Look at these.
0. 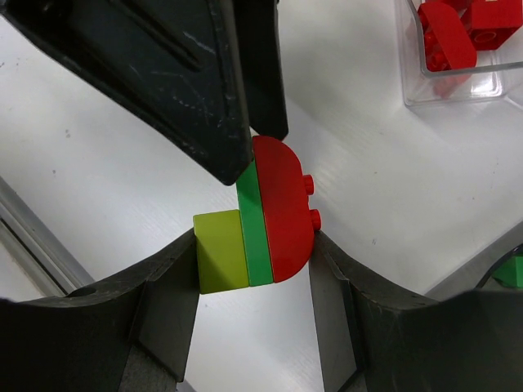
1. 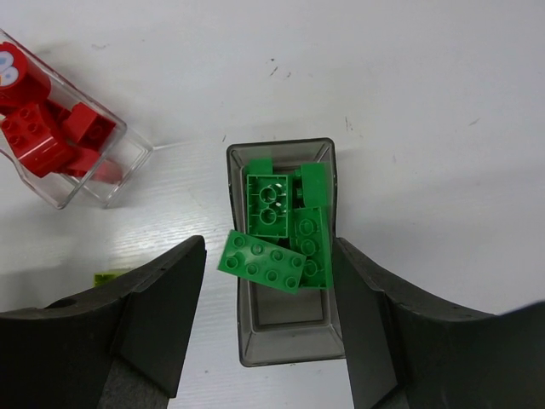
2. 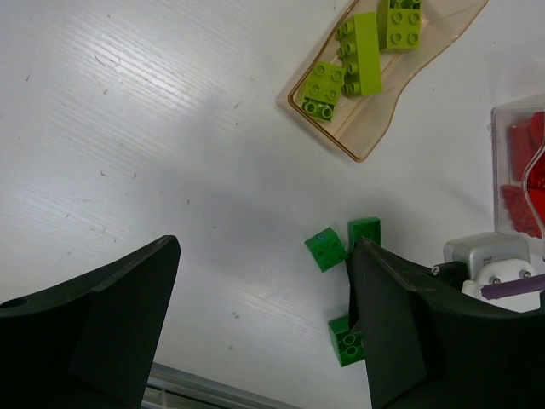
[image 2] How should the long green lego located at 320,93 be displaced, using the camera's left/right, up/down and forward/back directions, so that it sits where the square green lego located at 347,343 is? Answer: Right: 0.040 m, down: 0.247 m, forward: 0.078 m.
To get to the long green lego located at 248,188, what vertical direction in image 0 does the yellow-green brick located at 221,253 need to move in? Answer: Up.
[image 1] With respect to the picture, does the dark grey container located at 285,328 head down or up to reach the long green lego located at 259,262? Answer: Up.
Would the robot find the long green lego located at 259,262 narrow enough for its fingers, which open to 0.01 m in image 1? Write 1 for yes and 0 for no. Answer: 0
